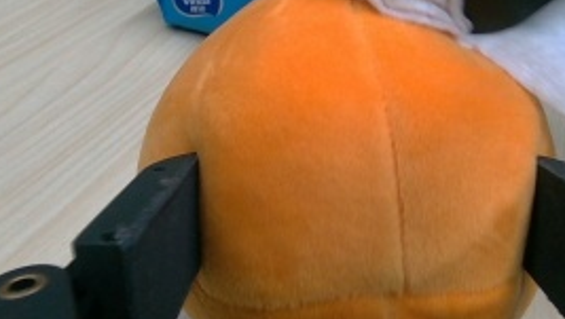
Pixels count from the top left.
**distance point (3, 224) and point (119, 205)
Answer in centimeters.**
17 cm

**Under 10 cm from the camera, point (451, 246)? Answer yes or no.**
yes

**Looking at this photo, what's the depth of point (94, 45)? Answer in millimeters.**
307 mm

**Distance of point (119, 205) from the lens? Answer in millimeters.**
73 mm

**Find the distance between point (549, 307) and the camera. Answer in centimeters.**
18 cm

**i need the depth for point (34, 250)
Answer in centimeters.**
20 cm

